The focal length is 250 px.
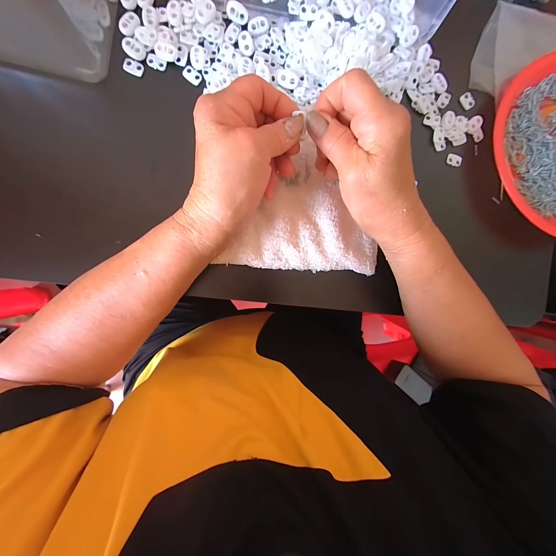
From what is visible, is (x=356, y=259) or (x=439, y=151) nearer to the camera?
(x=356, y=259)

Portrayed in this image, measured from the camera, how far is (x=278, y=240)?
251 millimetres

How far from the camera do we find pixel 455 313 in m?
0.232

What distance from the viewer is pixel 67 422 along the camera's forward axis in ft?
0.623

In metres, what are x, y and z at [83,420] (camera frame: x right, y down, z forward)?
(-0.158, 0.116, 0.200)

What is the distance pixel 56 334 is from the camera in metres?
0.197

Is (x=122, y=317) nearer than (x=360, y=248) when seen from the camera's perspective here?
Yes

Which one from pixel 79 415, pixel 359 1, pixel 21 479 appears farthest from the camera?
pixel 359 1

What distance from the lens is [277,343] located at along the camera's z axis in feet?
1.551

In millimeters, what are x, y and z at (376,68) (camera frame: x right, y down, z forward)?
(106, -225, 264)

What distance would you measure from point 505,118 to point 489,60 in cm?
7.8

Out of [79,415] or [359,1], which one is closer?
[79,415]

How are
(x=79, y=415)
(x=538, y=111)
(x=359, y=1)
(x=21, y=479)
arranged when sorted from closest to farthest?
(x=21, y=479), (x=79, y=415), (x=359, y=1), (x=538, y=111)

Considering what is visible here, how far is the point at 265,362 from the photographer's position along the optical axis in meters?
0.256

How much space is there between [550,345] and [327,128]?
142.0 cm

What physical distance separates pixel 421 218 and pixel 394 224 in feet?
0.081

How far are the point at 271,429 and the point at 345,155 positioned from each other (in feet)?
0.697

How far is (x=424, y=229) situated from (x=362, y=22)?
0.797 ft

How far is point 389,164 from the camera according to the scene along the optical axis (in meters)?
0.168

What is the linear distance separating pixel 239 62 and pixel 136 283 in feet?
0.816

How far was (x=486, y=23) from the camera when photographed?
293mm

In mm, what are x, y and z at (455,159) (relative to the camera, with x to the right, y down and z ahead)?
(214, -144, 297)

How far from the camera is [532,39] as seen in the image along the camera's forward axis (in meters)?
0.295
